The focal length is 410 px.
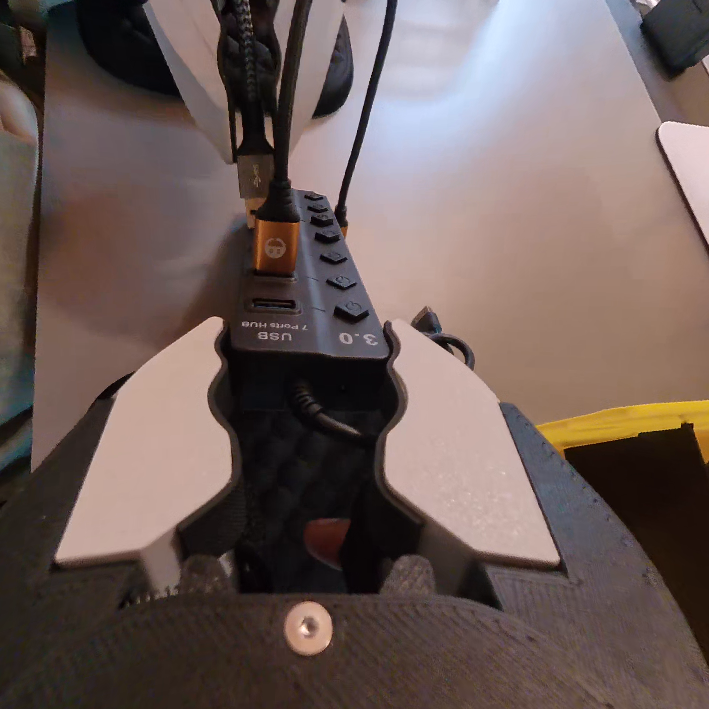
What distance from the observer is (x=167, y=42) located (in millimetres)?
134

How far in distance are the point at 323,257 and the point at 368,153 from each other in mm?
182

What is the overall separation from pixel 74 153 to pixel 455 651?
28.4 centimetres

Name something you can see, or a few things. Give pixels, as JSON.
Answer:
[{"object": "orange-plugged cable", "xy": [276, 244]}]

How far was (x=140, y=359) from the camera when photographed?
0.653 feet

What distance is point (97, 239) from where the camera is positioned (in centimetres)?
20.7

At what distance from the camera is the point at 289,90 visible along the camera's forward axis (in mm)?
137

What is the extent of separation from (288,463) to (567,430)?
132mm

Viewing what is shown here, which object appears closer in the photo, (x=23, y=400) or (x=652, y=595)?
(x=652, y=595)

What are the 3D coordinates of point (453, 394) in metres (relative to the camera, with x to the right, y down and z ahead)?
(0.022, 0.009, 0.098)

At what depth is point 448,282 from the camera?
29.3 cm

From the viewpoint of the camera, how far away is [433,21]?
1.233ft

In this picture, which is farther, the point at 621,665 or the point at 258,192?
the point at 258,192

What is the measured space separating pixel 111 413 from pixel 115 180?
20.1cm

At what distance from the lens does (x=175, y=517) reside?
0.210 feet

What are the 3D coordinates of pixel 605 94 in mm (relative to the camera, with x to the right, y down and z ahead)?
(247, -263, 442)

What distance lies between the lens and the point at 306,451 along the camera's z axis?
201 millimetres

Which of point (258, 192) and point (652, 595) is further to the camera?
point (258, 192)
